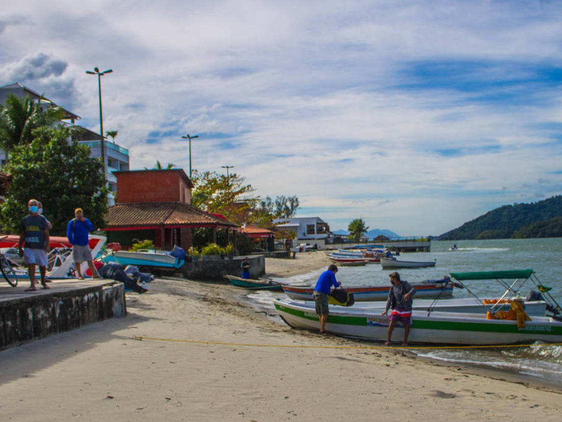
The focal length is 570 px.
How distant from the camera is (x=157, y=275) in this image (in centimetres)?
2665

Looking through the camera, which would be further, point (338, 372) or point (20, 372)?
point (338, 372)

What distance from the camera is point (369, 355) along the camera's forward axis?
434 inches

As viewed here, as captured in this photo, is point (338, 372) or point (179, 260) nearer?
point (338, 372)

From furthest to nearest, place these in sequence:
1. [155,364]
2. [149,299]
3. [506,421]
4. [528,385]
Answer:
[149,299] > [528,385] > [155,364] > [506,421]

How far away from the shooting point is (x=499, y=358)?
40.4 feet

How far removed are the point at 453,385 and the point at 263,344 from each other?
3.94 m

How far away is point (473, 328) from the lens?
43.4 ft

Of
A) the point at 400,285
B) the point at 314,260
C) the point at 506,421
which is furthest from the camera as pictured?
the point at 314,260

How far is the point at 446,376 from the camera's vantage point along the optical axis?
9.38m

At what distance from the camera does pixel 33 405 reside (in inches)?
224

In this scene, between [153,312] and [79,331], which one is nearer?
[79,331]

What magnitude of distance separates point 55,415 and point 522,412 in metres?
5.47

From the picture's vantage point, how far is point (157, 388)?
21.8ft

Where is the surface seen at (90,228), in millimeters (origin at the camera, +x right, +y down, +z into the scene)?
(-4280, 397, 13150)

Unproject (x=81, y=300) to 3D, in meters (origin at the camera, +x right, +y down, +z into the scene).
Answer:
(-3.58, 1.61, 10.53)

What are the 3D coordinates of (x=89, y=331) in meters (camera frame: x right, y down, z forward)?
(-3.30, 2.09, 10.11)

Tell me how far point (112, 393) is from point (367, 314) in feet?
28.7

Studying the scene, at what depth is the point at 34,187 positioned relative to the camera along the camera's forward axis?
2367cm

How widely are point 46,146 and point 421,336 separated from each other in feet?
58.8

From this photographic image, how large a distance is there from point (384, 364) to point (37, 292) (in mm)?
6053

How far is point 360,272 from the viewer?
46.5m

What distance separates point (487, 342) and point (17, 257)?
19734mm
